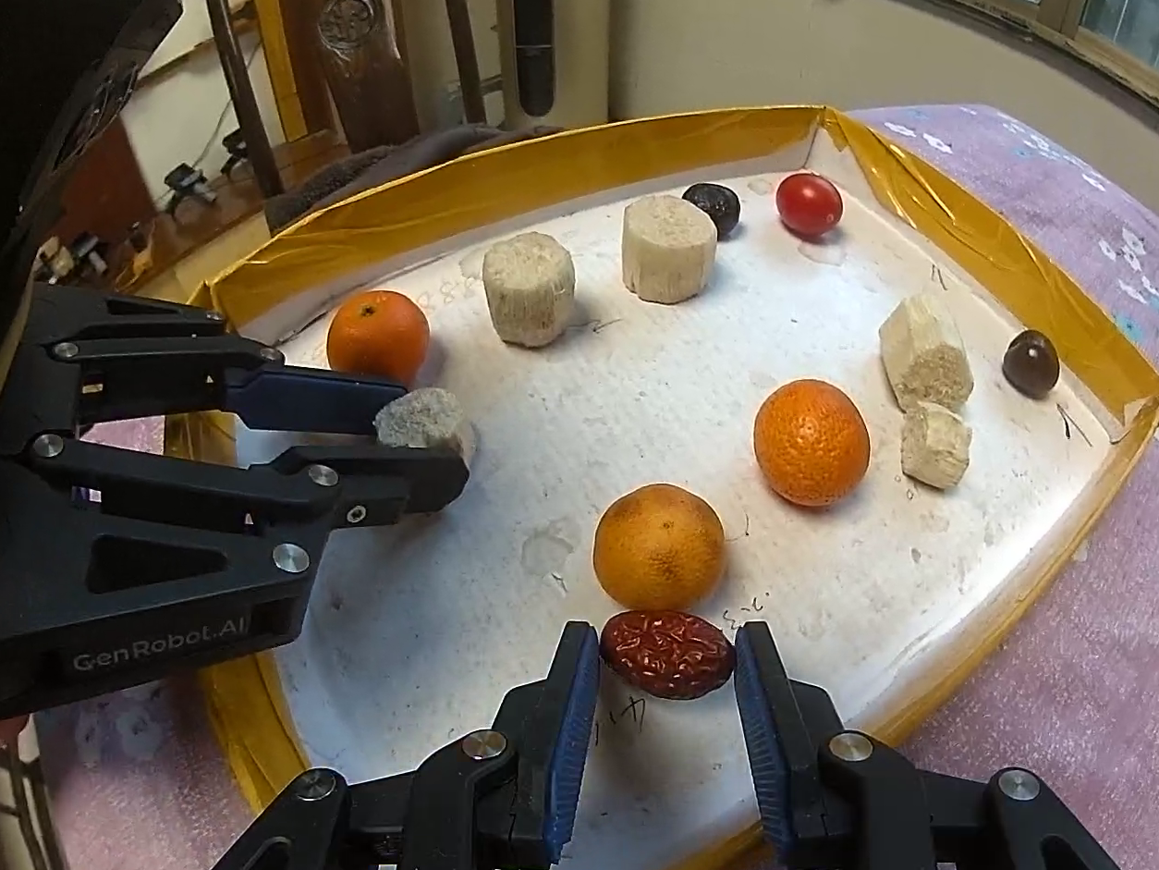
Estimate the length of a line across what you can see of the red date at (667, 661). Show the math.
Real size ≈ 1.9 cm
Endpoints: (667, 610), (667, 698)
Apparent size = 698 − 610 = 88 px
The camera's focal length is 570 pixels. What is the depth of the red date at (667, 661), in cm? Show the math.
Depth = focal length × real size ÷ apparent size = 570 × 1.9 ÷ 88 = 12.3 cm
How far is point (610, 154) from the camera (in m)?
0.214
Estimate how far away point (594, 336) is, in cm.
19.1
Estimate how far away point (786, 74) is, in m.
1.199
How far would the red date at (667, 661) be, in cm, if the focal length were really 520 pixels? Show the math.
Depth = focal length × real size ÷ apparent size = 520 × 1.9 ÷ 88 = 11.2 cm
